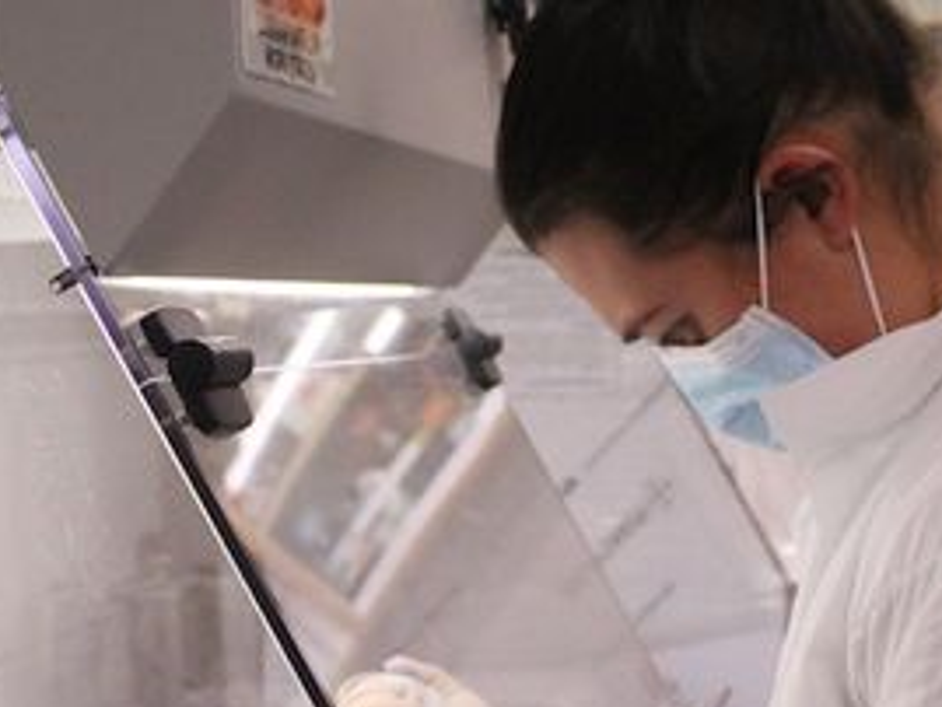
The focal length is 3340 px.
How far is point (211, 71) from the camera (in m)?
1.47
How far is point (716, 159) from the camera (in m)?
1.52
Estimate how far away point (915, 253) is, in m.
1.56
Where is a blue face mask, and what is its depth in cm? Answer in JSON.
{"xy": [754, 355], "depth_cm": 162.0}
